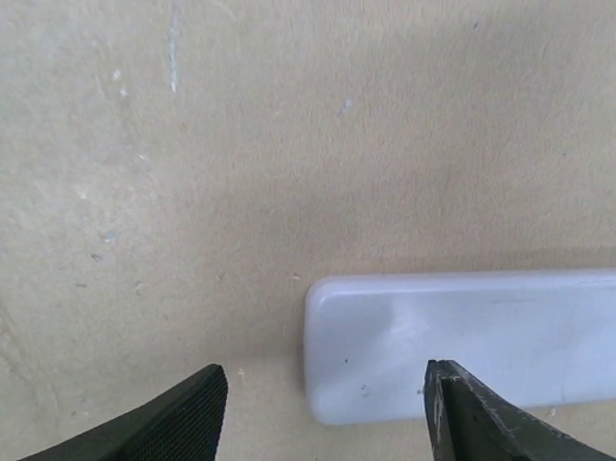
How far would my fingertips travel in a straight line to get to the remote control at column 475, row 343? Use cm. Round it. Leave out the unit.
Answer:
6
